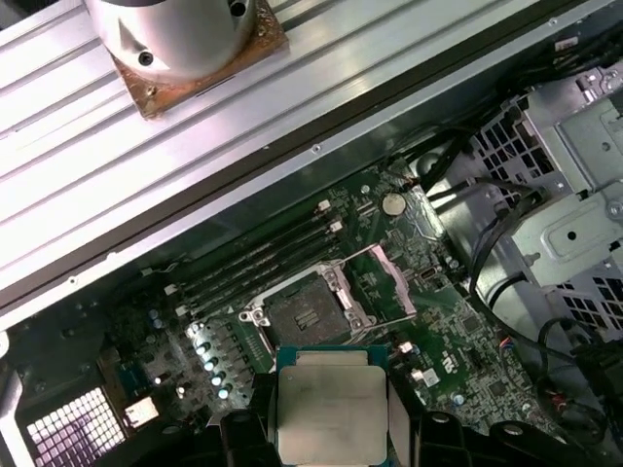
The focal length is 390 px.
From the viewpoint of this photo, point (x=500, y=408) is 326 mm away.
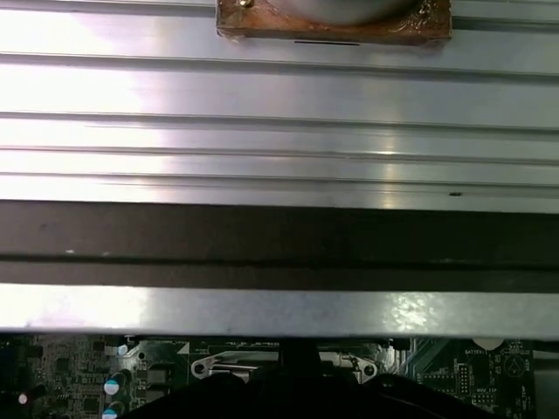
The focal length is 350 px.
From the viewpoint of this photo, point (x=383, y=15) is 227 mm away.
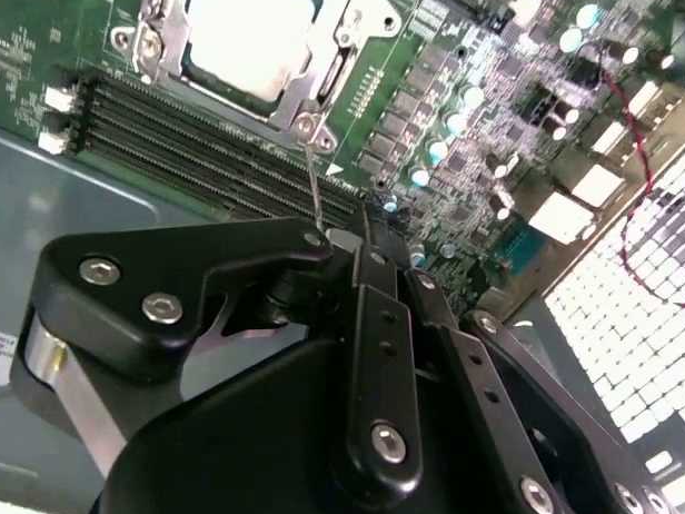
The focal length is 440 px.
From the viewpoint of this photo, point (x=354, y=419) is 63 mm away.
